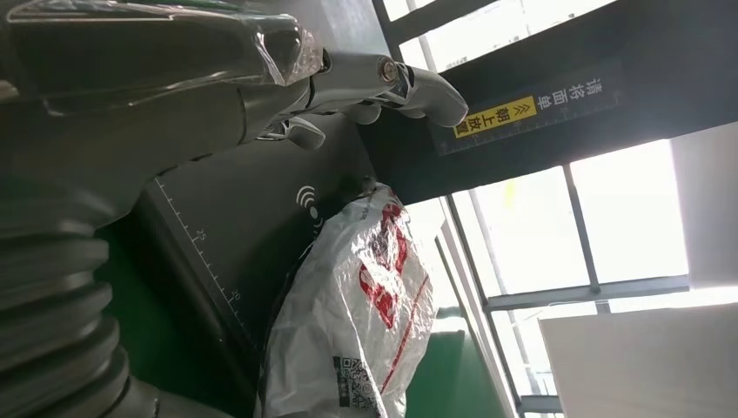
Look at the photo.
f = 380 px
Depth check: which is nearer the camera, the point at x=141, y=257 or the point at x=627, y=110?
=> The point at x=141, y=257
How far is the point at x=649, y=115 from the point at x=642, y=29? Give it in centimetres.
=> 7.7 centimetres
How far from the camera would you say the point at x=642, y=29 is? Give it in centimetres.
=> 33.2 centimetres
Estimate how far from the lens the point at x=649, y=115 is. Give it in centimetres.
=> 35.1 centimetres
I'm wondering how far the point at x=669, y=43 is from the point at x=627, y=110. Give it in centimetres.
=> 6.1 centimetres
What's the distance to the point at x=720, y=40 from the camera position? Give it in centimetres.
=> 31.8 centimetres
